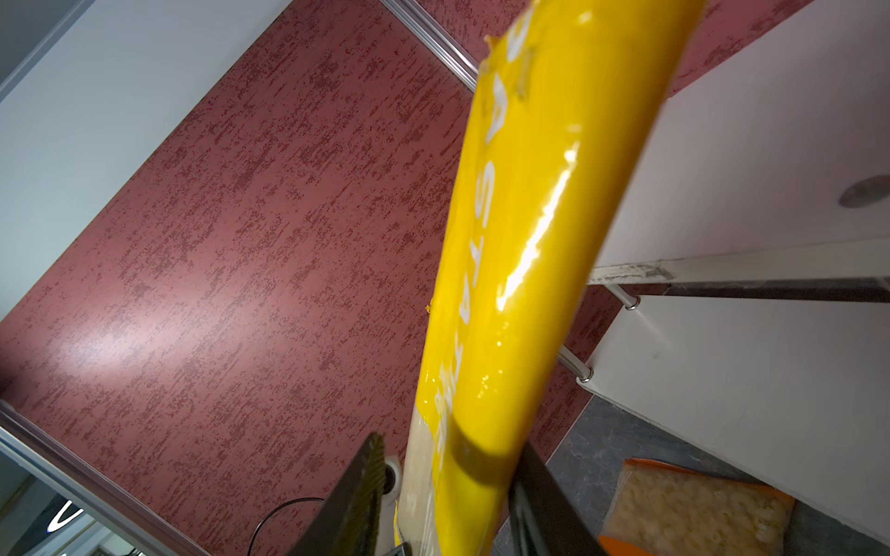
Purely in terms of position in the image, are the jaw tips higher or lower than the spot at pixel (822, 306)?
lower
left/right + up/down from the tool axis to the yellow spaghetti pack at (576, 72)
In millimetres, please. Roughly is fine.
22 mm to the right / 91 mm up
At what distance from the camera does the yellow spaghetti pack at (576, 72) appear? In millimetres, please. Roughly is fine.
about 48 mm
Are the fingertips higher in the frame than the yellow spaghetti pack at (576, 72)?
no
